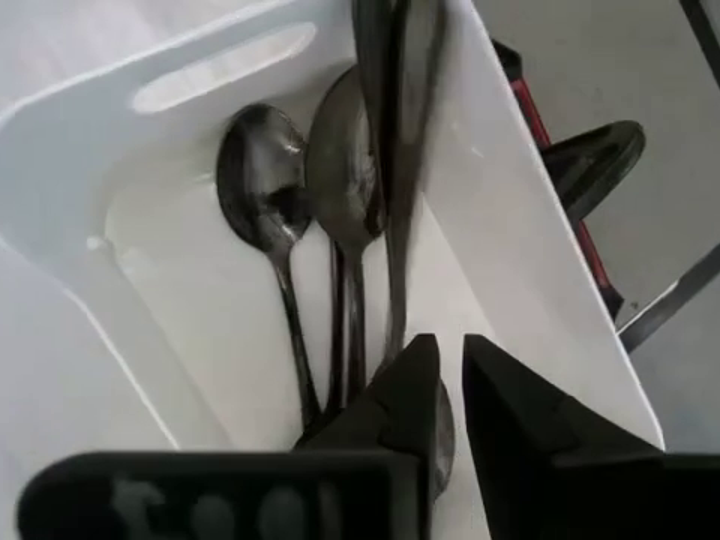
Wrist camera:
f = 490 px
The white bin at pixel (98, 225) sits 7in from the camera.
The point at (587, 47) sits 46in from the camera.
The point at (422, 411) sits 3in from the camera.
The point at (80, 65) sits 7in from the camera.
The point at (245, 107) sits 8in from the camera.
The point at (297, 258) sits 8in from the camera.
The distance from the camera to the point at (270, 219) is 8in.
